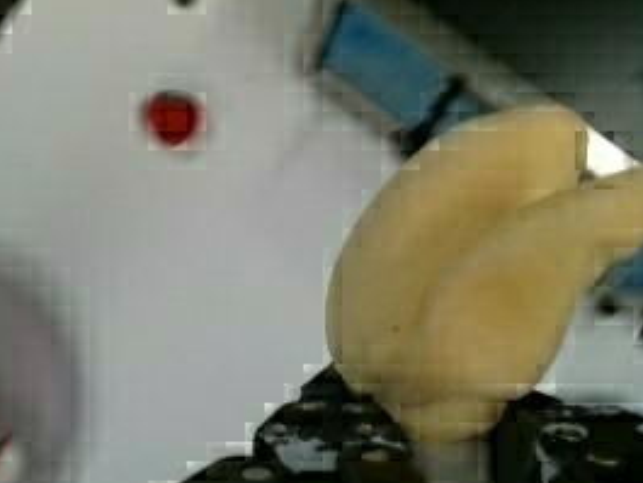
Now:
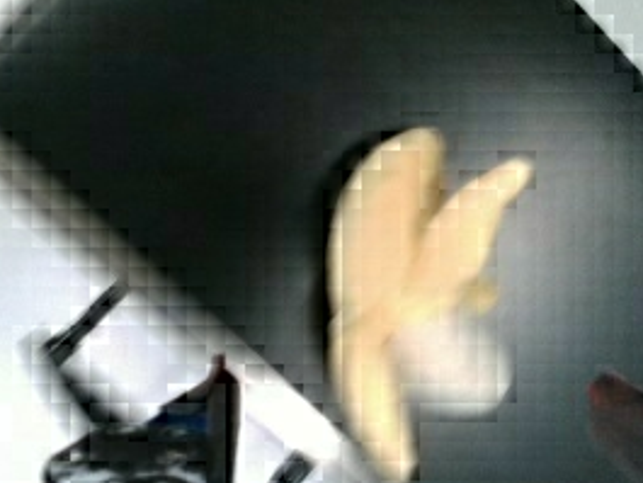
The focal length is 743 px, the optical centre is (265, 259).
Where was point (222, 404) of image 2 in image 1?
on the gripper
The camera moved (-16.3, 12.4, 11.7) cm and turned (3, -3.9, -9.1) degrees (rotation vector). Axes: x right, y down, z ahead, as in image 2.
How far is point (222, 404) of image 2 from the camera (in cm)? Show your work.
Match in image 1: it moves with the camera, so can't triangulate
Estimated depth: about 13.6 cm
